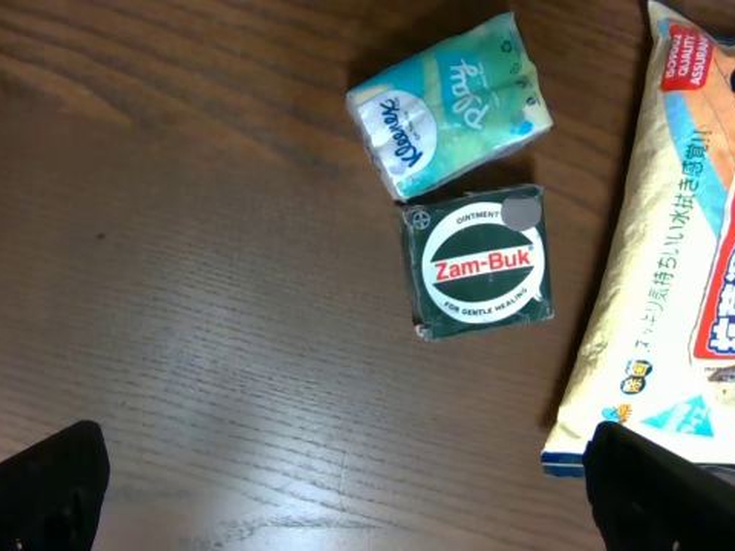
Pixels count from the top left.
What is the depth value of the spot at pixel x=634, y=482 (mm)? The depth is 80 millimeters.
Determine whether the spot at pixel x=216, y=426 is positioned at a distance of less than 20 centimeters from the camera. Nope.
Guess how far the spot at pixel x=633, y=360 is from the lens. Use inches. 9.0 inches or so.
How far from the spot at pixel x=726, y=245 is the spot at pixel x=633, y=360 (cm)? About 6.1 centimeters, straight-line.
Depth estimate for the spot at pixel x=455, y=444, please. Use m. I'd estimate 0.271 meters.
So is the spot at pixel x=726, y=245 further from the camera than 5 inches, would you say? Yep.
